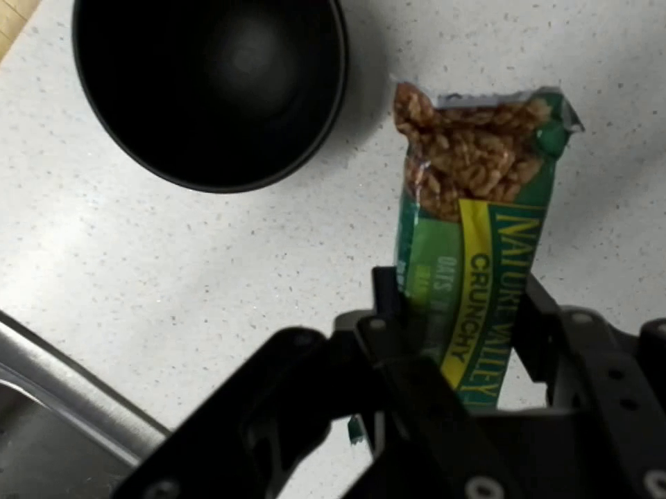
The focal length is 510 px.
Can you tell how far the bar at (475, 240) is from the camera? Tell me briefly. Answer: 0.136 m.
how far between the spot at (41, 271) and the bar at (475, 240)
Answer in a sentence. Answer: They're about 0.297 m apart.
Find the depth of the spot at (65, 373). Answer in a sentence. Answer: It's 0.354 m away.
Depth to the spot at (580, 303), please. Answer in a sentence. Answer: I'd estimate 0.310 m.
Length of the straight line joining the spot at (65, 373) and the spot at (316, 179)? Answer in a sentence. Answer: My estimate is 0.219 m.
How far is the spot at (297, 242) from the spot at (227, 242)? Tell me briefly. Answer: Just about 0.043 m.
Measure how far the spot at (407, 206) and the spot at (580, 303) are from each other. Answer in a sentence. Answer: I get 0.221 m.
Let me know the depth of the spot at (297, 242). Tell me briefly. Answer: Depth: 0.312 m.
